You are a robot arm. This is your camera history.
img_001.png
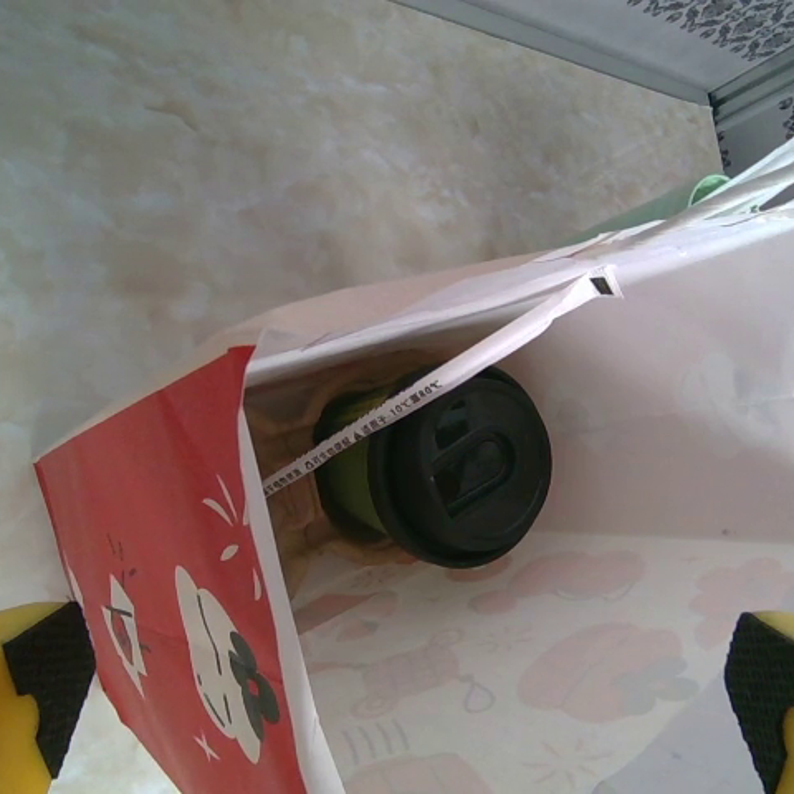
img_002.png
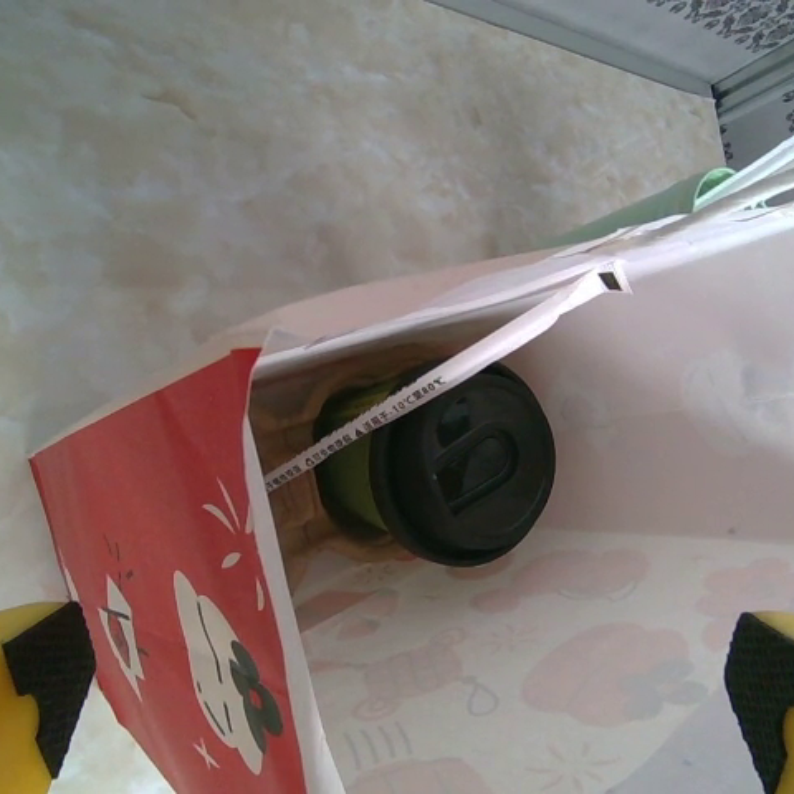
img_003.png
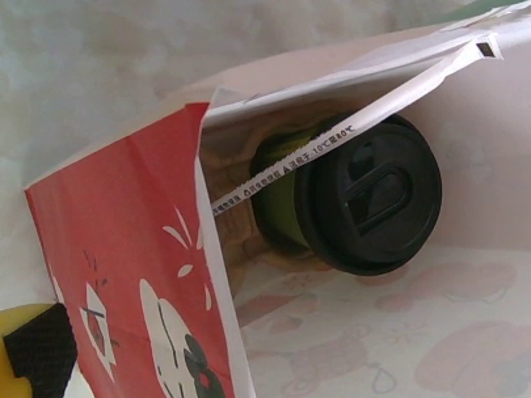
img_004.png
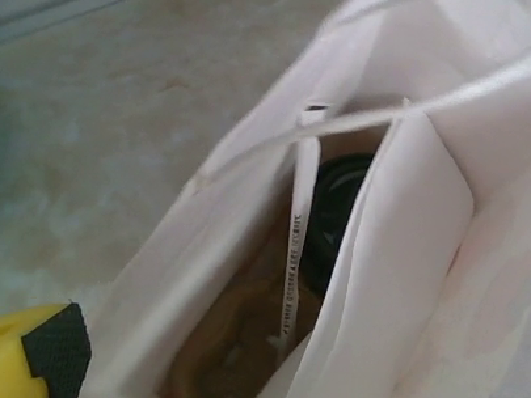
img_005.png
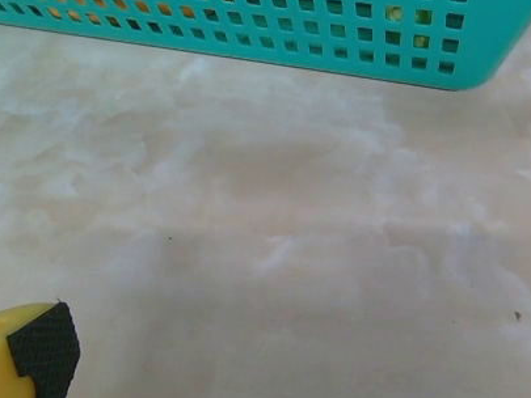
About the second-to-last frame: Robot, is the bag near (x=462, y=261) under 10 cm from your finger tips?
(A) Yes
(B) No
B

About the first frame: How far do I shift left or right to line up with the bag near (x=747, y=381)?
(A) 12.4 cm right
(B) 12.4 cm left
A

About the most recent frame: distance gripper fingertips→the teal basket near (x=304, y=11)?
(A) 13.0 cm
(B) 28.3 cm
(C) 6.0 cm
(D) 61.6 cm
A

